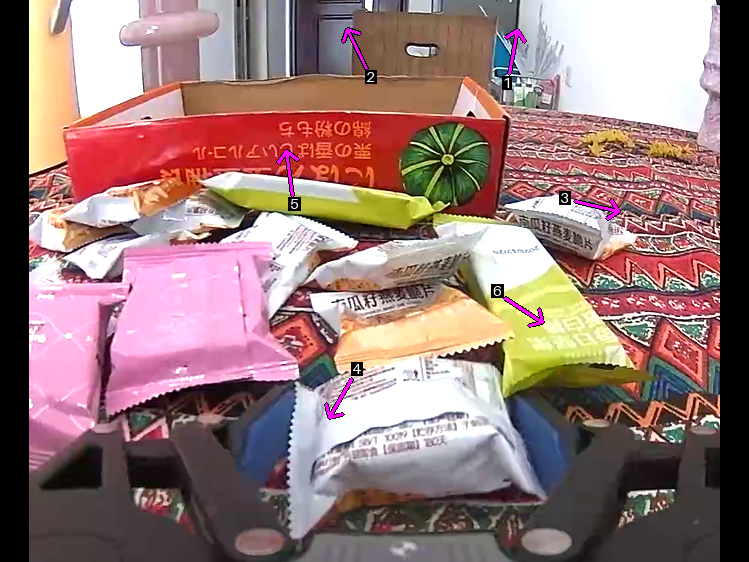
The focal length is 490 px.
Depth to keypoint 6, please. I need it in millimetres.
about 179 mm
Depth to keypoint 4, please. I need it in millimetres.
about 124 mm
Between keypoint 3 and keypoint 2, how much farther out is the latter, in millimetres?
about 4069 mm
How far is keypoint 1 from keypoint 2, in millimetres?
about 2250 mm
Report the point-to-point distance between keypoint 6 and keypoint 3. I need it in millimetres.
about 215 mm
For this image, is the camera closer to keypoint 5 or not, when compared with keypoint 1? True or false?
true
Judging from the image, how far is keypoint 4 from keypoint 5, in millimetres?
about 219 mm
